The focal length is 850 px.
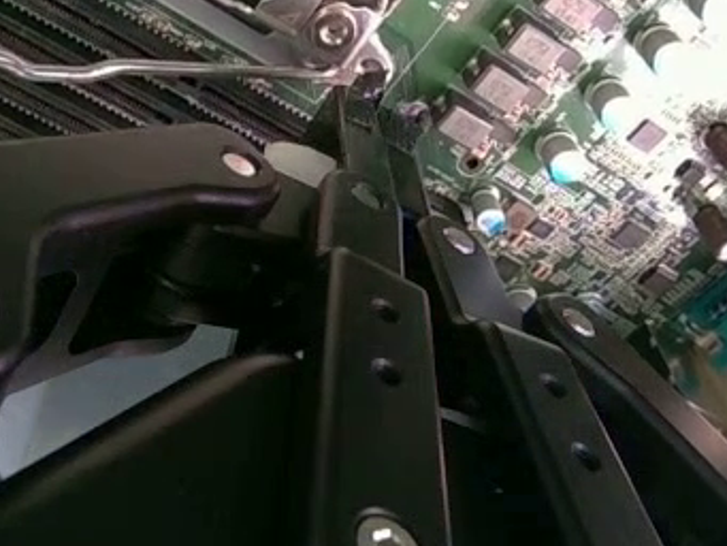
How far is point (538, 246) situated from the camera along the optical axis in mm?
200

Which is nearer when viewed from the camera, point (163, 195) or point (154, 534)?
point (154, 534)

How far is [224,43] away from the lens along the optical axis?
0.161 metres

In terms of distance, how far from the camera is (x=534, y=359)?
0.102 metres

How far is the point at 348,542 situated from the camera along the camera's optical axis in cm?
6.6

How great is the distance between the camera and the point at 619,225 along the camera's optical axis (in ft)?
0.648

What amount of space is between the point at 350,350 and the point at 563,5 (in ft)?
0.317

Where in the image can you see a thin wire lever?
(131, 67)

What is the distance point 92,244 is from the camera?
0.092 metres

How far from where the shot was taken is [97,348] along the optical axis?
0.104 meters

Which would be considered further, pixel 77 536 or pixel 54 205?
pixel 54 205

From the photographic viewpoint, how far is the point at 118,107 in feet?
0.543

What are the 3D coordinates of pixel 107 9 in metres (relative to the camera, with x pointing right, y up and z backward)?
(-0.049, 0.050, -0.153)

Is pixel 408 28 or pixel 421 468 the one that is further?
pixel 408 28

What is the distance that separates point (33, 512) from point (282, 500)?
0.068 feet

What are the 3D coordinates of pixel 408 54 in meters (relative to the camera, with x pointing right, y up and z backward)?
(0.009, 0.043, -0.166)

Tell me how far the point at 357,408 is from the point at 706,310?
15.6 cm
